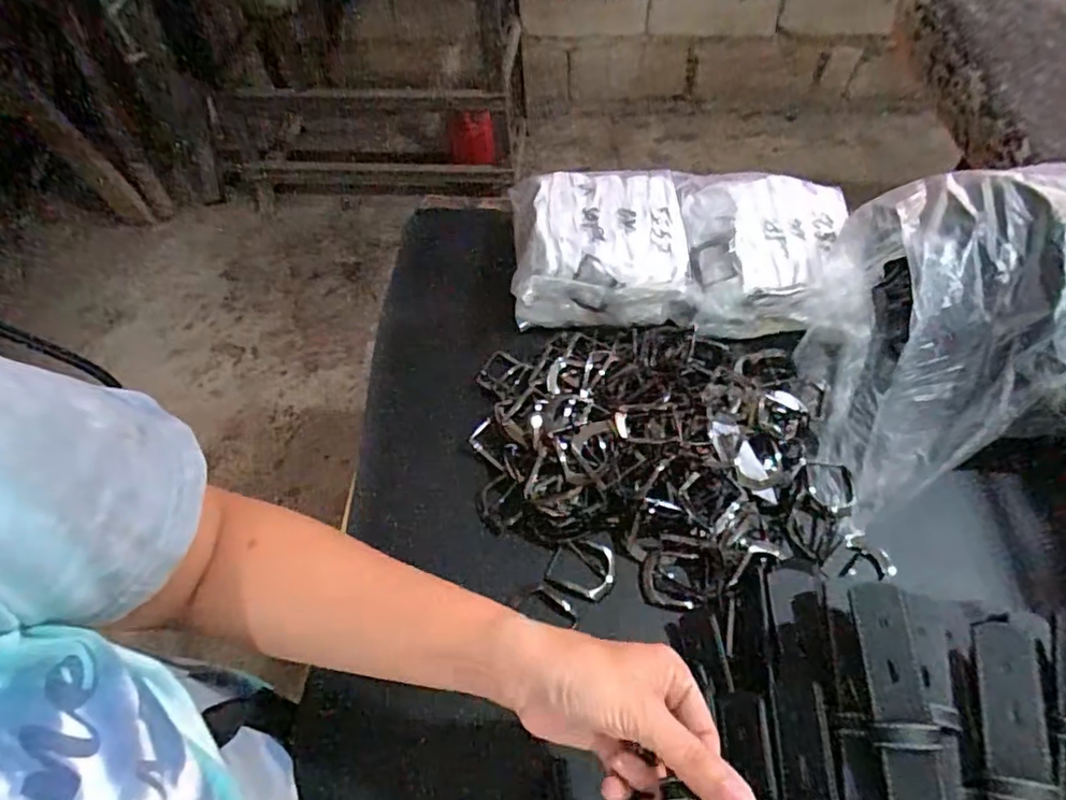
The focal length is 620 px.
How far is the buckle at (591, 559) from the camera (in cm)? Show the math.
Opposite edges: (551, 559), (614, 584)
Physical size ≈ 5.6 cm
Size in the image = √((614 - 551)² + (584 - 559)²) = 68 px
Distance from the camera = focal length · physical size / size in the image = 620 · 5.6 / 68 = 51.1 cm
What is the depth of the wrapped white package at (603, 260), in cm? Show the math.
Opposite edges: (515, 250), (688, 250)
Physical size ≈ 18.0 cm
Size in the image = 688 - 515 = 173 px
Distance from the camera = focal length · physical size / size in the image = 620 · 18.0 / 173 = 64.5 cm
